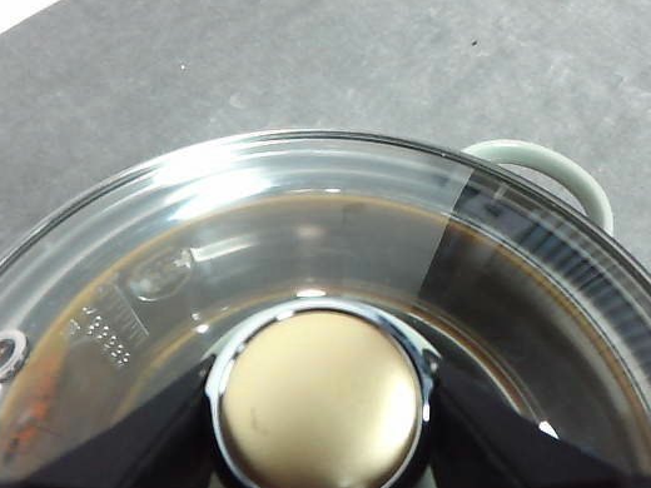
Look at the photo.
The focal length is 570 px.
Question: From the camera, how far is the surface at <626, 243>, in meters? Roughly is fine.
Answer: 0.36 m

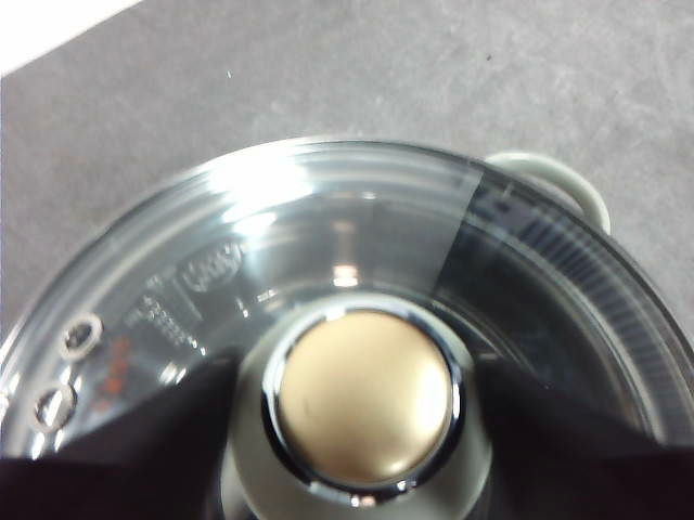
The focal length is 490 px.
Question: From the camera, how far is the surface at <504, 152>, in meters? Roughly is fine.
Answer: 0.39 m

